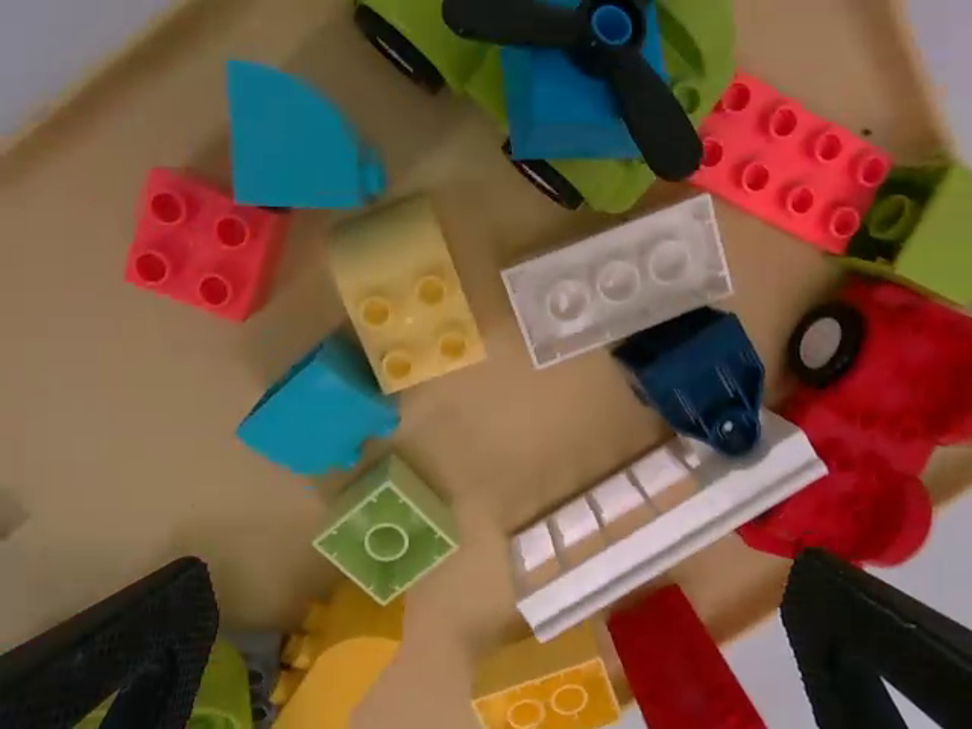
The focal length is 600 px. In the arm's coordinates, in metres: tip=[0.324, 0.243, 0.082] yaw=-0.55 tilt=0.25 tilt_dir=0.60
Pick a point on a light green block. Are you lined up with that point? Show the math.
Light green block: at (388, 530)
Going straight down, the gripper lands at: (467, 400)
Error right in the picture ≈ -0.027 m
Error up in the picture ≈ -0.038 m
Picture right, in the arm's axes = (cos(yaw), sin(yaw)) = (cos(-0.55), sin(-0.55)) = (0.853, -0.523)
Picture up, in the arm's axes = (-sin(yaw), cos(yaw)) = (0.523, 0.853)
Move = error right × picture right + error up × picture up = -0.027 × (0.853, -0.523) + (-0.038) × (0.523, 0.853) = (-0.043, -0.018) m
New position = tip + move = (0.324, 0.243) + (-0.043, -0.018) = (0.281, 0.225) m
Distance to move = √((-0.043)² + (-0.018)²) = 0.047 m
Lined up (within 0.02 m)? 0.047 ≥ 0.02, so no
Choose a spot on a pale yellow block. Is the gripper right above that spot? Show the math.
Pale yellow block: at (406, 289)
Going straight down, the gripper lands at: (467, 400)
Error right in the picture ≈ -0.017 m
Error up in the picture ≈ 0.040 m
Picture right, in the arm's axes = (cos(yaw), sin(yaw)) = (cos(-0.55), sin(-0.55)) = (0.853, -0.523)
Picture up, in the arm's axes = (-sin(yaw), cos(yaw)) = (0.523, 0.853)
Move = error right × picture right + error up × picture up = -0.017 × (0.853, -0.523) + 0.040 × (0.523, 0.853) = (0.006, 0.043) m
New position = tip + move = (0.324, 0.243) + (0.006, 0.043) = (0.330, 0.286) m
Distance to move = √(0.006² + 0.043²) = 0.043 m
Lined up (within 0.02 m)? 0.043 ≥ 0.02, so no
